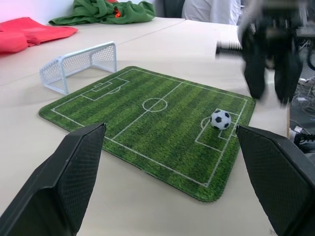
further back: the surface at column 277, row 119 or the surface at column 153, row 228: The surface at column 277, row 119
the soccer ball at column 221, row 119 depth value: 22 cm
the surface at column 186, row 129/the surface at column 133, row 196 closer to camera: The surface at column 133, row 196
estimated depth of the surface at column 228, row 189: 16 cm
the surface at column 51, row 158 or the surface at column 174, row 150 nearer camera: The surface at column 51, row 158
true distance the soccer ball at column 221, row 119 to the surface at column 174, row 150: 7 cm
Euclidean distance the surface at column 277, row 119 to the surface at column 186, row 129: 12 cm
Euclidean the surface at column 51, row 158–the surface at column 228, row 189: 14 cm
